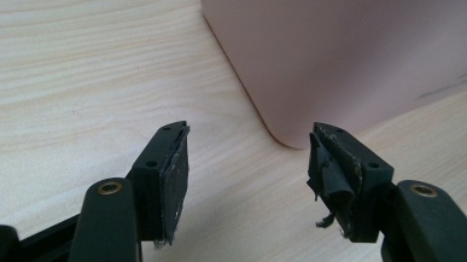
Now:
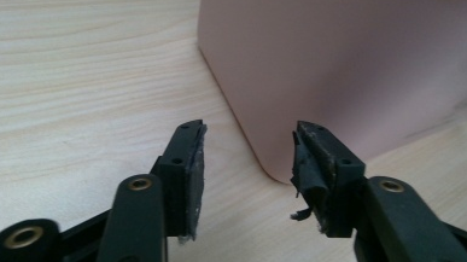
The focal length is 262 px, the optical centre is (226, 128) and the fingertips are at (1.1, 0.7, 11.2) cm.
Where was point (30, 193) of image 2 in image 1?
[43, 160]
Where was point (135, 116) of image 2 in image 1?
[141, 85]
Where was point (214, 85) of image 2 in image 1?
[220, 52]
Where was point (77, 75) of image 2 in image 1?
[81, 46]
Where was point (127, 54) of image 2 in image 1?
[130, 24]
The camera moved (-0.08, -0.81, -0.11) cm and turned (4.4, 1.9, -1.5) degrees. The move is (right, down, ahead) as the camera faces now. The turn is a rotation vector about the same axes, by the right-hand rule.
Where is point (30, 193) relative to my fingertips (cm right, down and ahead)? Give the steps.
Same point in image 1: (43, 160)
Lens distortion: small
With the camera's turn undone = (43, 160) rotated by (-4.4, -1.9, 1.5) degrees = (26, 177)
Shift in y = 177 - 193 = -16 px
Pixels from centre = 177 - 128 = 49 px
Depth = (focal length * move down - pixels from centre * move ahead) / shift = (262 * (-0.81) - 49 * (-0.11)) / (-16) = (-212.22 - (-5.39)) / (-16) = -206.83 / (-16) = 12.9 cm
Right of the camera ≈ -9.8 cm
Down from the camera ≈ 3.3 cm
From the fingertips = (right, down, depth) - fingertips = (-9.8, 3.3, 12.9) - (1.1, 0.7, 11.2) = (-10.9, 2.6, 1.7) cm
Would closing now pinch that exact spot? no
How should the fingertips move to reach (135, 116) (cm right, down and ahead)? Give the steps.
Same point in image 1: (141, 85)
Lens distortion: small
With the camera's turn undone = (141, 85) rotated by (-4.4, -1.9, 1.5) degrees = (133, 103)
Shift in y = 103 - 116 = -13 px
Pixels from centre = 103 - 128 = -25 px
Depth = (focal length * move down - pixels from centre * move ahead) / shift = (262 * (-0.81) - (-25) * (-0.11)) / (-13) = (-212.22 - 2.75) / (-13) = -214.97 / (-13) = 16.5 cm
Right of the camera = (x - centre x) * depth / focal length = (135 - 226) * 16.5 / 262 = -5.7 cm
Down from the camera = (y - centre y) * depth / focal length = (116 - 128) * 16.5 / 262 = -0.8 cm
From the fingertips = (right, down, depth) - fingertips = (-5.7, -0.8, 16.5) - (1.1, 0.7, 11.2) = (-6.8, -1.5, 5.3) cm
Would closing now pinch that exact spot? no
